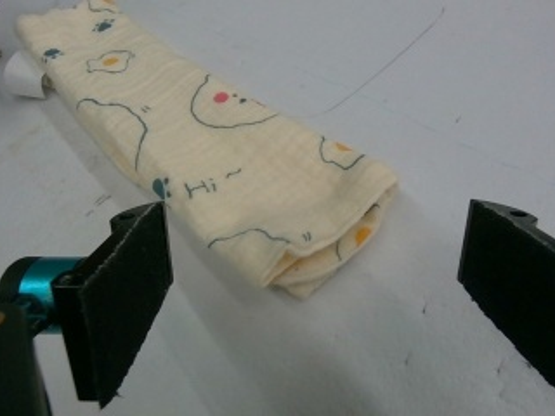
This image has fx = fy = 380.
Taking depth into account, the white label seen at (19,73) and point (417,148) are 26.5 centimetres apart.
The distance from the camera to point (101,167) is 21.3 centimetres.
The 3D distance between point (65,158) and point (130,182) comes to 5.7 centimetres.
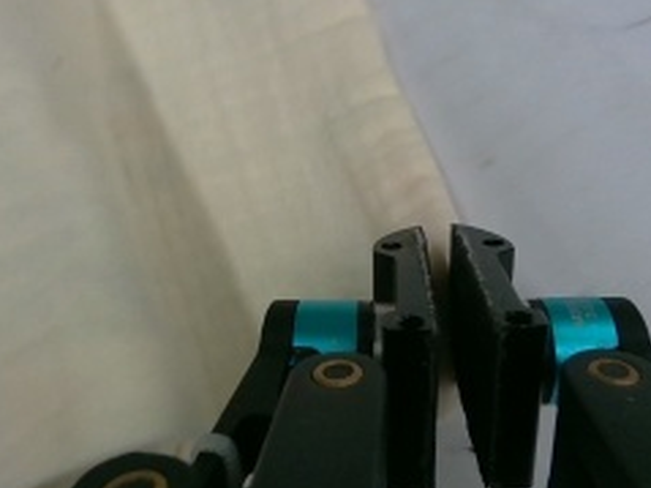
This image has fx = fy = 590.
Taking depth into account, point (230,1) and the cloth seen at (74,203) are 5.9 centimetres apart.
The distance from the camera to point (58,473) is 10.1 centimetres.
The 3D distance between point (58,473) and point (317,83) comes to 8.7 centimetres.
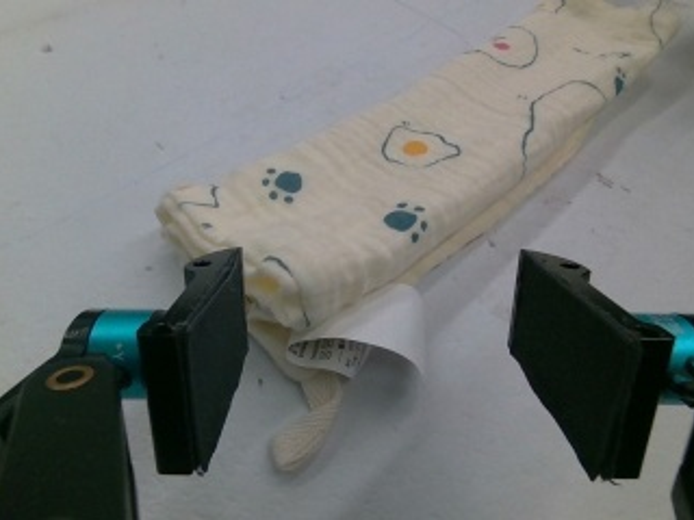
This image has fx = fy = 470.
Taking depth into account, the cloth seen at (395,185) and point (66,395) are 12.9 centimetres apart.
The distance from the camera to the cloth seen at (395,185) is 16.9 centimetres.
The 3D distance between point (142,209) and point (296,172) comes to 6.3 centimetres.
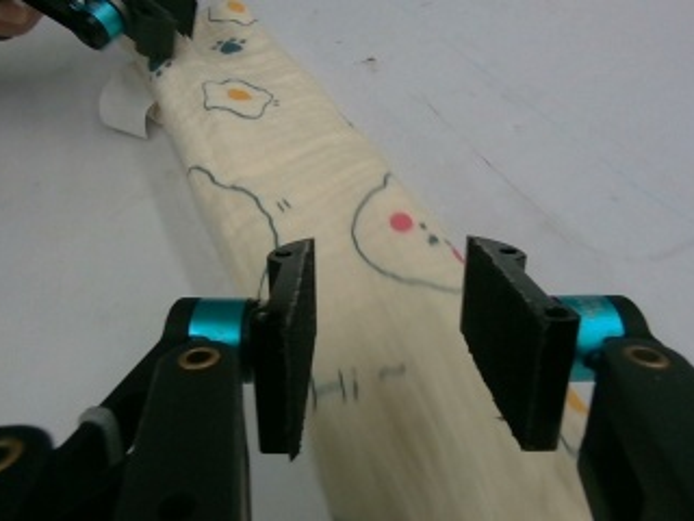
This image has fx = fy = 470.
Taking depth into account, point (621,37) and the small white tag seen at (122,103) are 25.3 centimetres apart.
The distance from the camera to the cloth seen at (317,153) is 18.4 centimetres.
The 3D distance between the cloth seen at (317,153) and point (274,174) comes to 1.9 centimetres.
